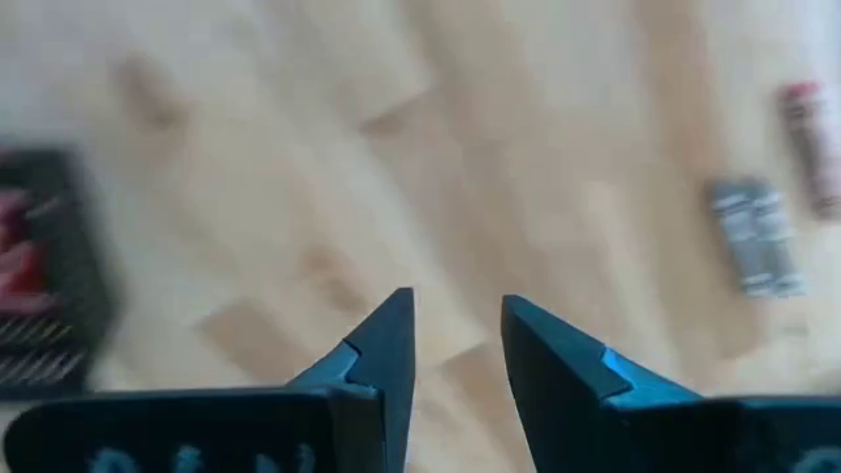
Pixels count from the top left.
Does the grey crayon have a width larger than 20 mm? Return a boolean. true
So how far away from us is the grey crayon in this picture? about 248 mm
